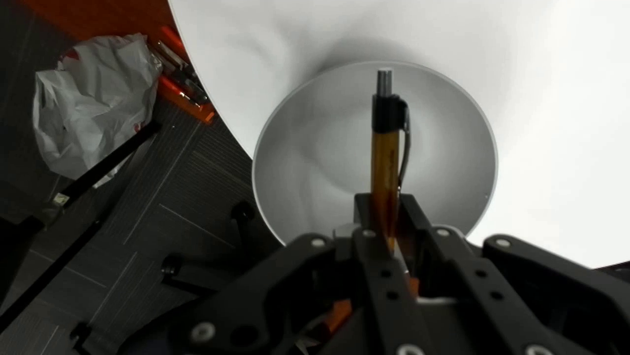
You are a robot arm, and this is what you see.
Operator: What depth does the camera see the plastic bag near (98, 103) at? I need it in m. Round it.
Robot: Approximately 0.83 m.
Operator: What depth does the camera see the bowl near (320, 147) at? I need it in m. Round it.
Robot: Approximately 0.31 m.
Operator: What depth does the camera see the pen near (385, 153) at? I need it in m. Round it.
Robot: Approximately 0.14 m.
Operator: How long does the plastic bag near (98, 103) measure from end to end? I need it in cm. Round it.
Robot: around 34 cm
